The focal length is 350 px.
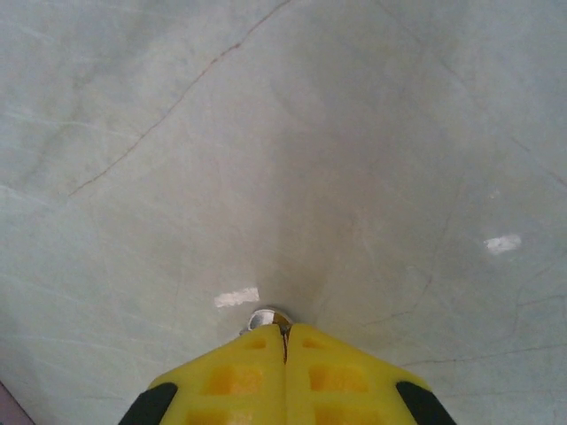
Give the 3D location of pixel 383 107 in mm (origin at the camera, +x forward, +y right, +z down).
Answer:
(66, 20, -20)

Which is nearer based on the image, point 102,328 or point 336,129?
point 336,129

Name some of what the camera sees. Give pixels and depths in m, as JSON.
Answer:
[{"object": "key", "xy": [267, 320], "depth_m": 0.094}]

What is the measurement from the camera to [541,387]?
8.5 cm

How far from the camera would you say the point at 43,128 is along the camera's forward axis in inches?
3.35

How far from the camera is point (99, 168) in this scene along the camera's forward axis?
86 mm

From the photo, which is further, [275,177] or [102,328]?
[102,328]

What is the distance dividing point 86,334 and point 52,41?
9.0 cm

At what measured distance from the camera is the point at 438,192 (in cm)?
7.0

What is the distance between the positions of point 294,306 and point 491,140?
2.31 inches

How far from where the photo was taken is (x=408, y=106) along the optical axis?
0.212 feet

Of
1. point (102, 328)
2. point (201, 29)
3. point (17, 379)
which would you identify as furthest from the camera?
point (17, 379)

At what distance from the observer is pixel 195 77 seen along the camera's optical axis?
0.071 metres

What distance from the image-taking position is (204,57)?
0.227 feet

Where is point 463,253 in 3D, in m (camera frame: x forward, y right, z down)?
(0.075, 0.040, 0.009)

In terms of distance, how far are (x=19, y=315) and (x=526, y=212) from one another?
15.4 centimetres

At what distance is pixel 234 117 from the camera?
0.073m

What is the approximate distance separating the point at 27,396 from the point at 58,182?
4.34 inches
